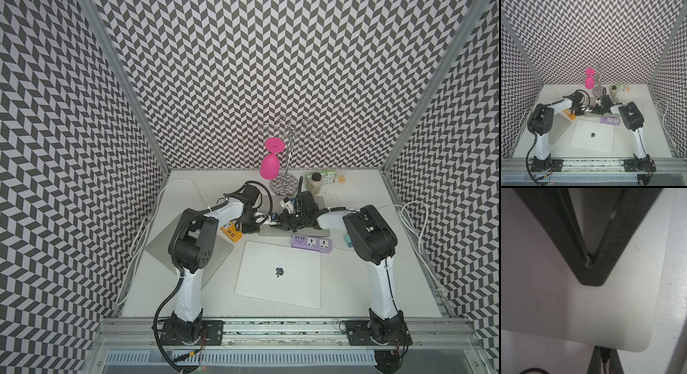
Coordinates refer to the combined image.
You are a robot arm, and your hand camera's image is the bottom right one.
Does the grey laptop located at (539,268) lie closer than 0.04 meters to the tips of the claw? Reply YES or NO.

NO

